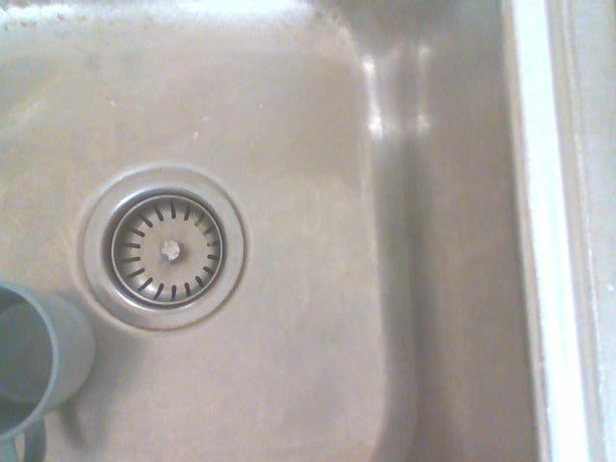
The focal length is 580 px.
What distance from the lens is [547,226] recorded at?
0.214 m

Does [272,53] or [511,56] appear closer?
[511,56]

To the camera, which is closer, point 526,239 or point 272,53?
point 526,239

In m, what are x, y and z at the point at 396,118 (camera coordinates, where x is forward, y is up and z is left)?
(0.371, 0.068, -0.055)

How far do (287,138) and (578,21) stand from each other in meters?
0.201

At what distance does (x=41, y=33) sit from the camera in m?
0.386

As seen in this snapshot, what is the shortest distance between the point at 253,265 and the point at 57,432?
160 mm

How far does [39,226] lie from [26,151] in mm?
50

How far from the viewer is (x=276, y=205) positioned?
1.248 ft

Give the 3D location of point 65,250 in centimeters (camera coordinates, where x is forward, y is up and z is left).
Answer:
(37.8, -1.6, 15.6)

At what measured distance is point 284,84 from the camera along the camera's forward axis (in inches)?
15.11

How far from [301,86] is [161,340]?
0.188 m

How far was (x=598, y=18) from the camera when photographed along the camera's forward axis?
21.9cm

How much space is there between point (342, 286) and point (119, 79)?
0.654 feet

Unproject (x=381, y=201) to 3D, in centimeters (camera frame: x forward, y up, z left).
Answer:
(37.7, 1.5, -4.7)

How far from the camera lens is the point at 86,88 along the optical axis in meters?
0.386

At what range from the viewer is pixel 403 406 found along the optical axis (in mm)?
372

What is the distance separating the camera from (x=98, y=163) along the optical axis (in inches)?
15.15

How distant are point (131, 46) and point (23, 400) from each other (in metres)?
0.235

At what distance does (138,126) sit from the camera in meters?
0.383

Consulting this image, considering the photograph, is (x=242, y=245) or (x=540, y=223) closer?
(x=540, y=223)
